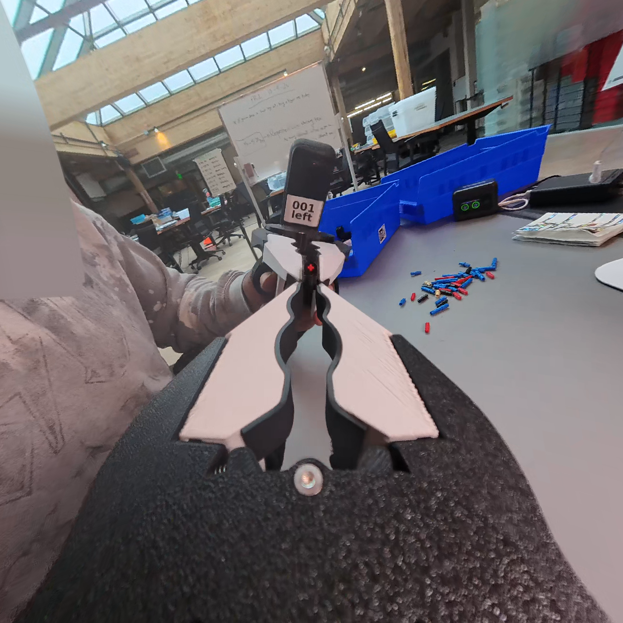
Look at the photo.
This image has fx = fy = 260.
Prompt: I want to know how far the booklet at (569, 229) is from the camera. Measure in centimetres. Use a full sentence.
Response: As far as I can tell, the booklet at (569, 229) is 34.1 centimetres from the camera.

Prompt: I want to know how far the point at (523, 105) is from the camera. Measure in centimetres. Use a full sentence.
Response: As far as I can tell, the point at (523, 105) is 430.1 centimetres from the camera.

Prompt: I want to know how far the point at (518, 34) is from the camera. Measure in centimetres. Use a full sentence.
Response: As far as I can tell, the point at (518, 34) is 388.7 centimetres from the camera.

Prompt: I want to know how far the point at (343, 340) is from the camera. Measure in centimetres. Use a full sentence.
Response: As far as I can tell, the point at (343, 340) is 9.4 centimetres from the camera.

